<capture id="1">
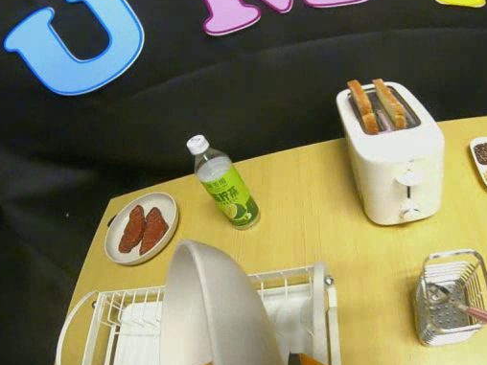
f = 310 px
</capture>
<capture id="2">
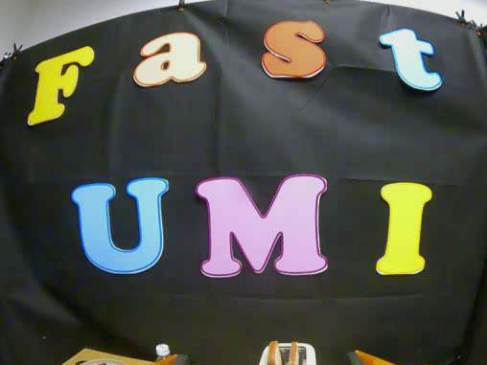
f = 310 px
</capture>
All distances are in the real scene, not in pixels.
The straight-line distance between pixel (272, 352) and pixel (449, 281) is six hundred twenty-six millimetres.
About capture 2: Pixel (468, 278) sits seven hundred sixty millimetres from the camera.
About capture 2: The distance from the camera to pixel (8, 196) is nine hundred thirty-six millimetres.
